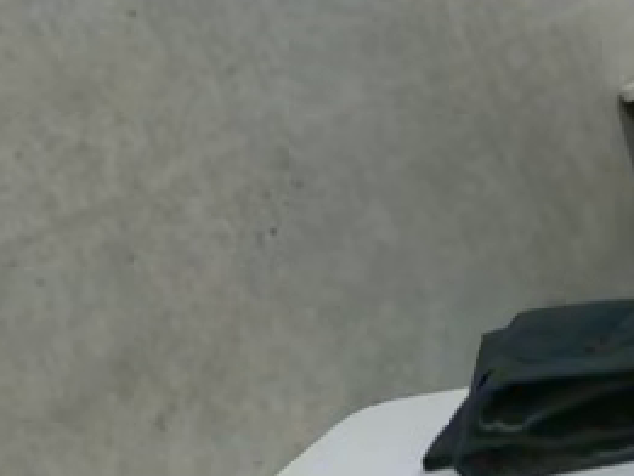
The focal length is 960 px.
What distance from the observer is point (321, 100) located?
3.672 feet

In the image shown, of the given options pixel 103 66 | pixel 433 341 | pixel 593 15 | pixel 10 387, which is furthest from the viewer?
pixel 593 15

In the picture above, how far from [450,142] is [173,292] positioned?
1.805 feet

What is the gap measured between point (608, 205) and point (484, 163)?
0.376 metres

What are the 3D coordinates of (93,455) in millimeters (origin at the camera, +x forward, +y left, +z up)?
(780, 184, -179)

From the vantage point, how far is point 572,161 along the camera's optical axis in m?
1.558

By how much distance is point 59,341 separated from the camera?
0.783 metres

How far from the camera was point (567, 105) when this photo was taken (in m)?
1.593

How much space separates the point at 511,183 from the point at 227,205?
0.571m

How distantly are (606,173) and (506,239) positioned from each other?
0.392 m

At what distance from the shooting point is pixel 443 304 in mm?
1197

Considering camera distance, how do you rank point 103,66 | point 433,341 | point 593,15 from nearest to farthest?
point 103,66 → point 433,341 → point 593,15

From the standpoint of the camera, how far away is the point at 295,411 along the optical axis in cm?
96.2

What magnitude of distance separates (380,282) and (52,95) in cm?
44.8

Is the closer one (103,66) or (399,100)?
(103,66)

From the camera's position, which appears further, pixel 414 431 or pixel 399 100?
pixel 399 100

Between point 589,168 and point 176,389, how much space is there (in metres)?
0.973

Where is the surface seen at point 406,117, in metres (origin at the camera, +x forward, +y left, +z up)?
(1.239, -0.116, 0.156)

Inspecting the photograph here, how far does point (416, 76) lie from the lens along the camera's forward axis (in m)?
1.277

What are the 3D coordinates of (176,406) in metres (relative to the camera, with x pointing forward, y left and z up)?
(0.855, 0.127, -0.152)

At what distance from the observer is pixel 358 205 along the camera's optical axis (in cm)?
112.2

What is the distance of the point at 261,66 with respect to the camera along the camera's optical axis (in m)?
1.054
